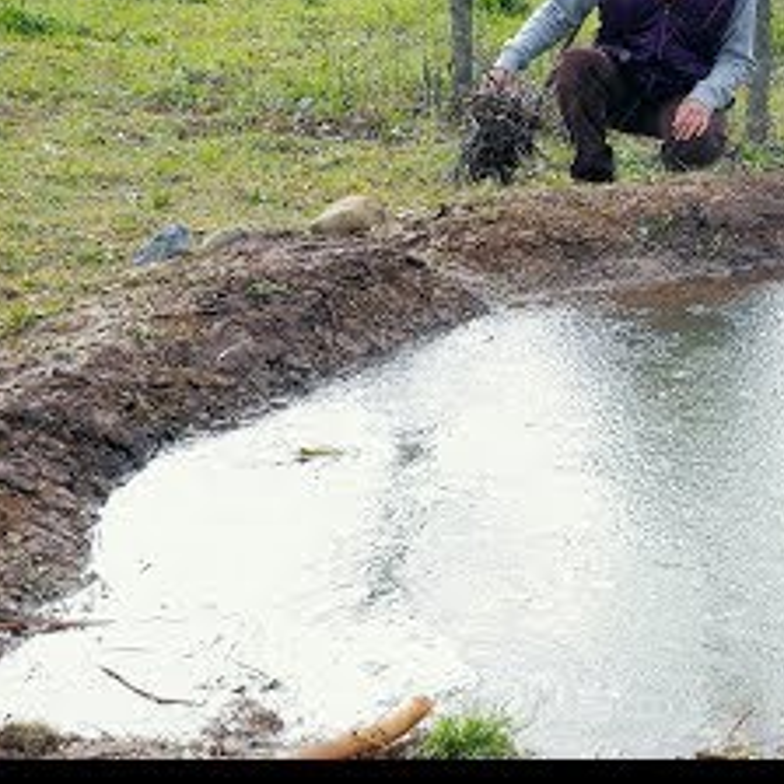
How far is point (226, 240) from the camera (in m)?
7.270
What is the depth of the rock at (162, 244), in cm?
726.6
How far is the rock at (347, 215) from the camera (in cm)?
751.6
